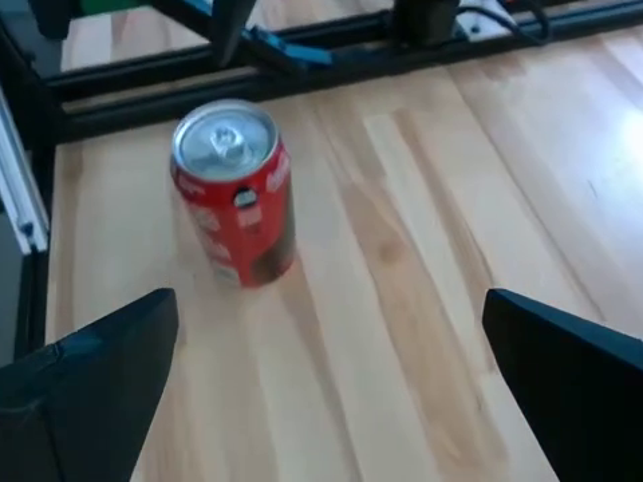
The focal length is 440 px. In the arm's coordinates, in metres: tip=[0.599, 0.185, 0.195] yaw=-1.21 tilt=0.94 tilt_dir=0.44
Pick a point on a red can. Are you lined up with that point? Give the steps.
Red can: at (229, 154)
Going straight down, the gripper lands at: (350, 436)
Error right in the picture ≈ -0.052 m
Error up in the picture ≈ 0.111 m
Picture right, in the arm's axes = (cos(yaw), sin(yaw)) = (cos(-1.21), sin(-1.21)) = (0.353, -0.936)
Picture up, in the arm's axes = (-sin(yaw), cos(yaw)) = (0.936, 0.353)
Move = error right × picture right + error up × picture up = -0.052 × (0.353, -0.936) + 0.111 × (0.936, 0.353) = (0.086, 0.088) m
New position = tip + move = (0.599, 0.185) + (0.086, 0.088) = (0.685, 0.273) m
Length of the move = √(0.086² + 0.088²) = 0.123 m
Lined up (within 0.02 m)? 0.123 ≥ 0.02, so no
